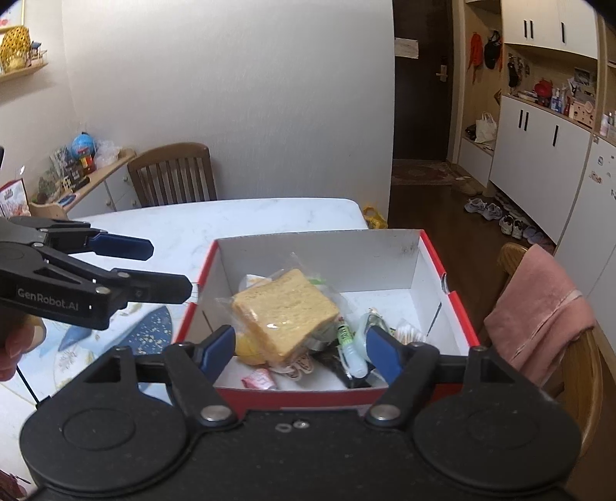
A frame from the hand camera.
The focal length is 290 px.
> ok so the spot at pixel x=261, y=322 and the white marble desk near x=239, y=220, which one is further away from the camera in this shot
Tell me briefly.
The white marble desk near x=239, y=220, by depth.
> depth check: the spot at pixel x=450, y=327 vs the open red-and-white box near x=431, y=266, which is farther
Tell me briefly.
The open red-and-white box near x=431, y=266, by depth.
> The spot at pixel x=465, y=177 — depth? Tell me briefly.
It's roughly 2.34 meters from the lens.
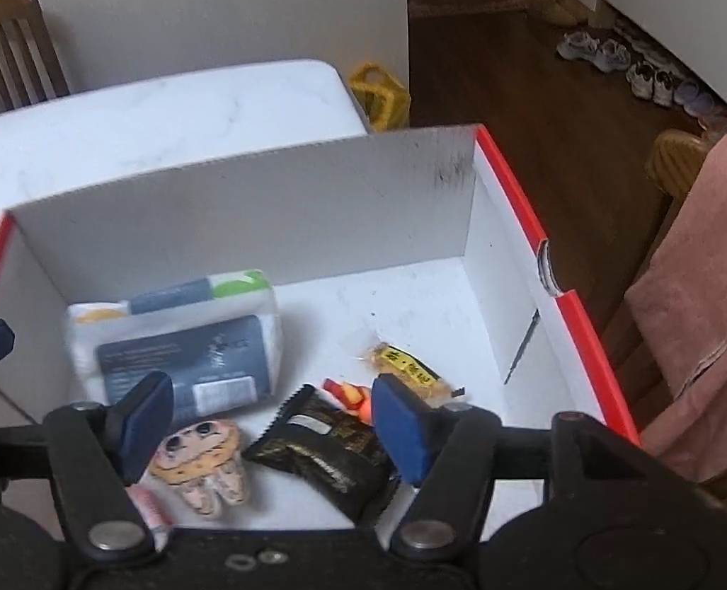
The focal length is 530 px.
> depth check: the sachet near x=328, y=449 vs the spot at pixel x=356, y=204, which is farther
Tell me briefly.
The spot at pixel x=356, y=204, by depth.
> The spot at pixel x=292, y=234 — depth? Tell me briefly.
It's roughly 0.31 meters from the lens.
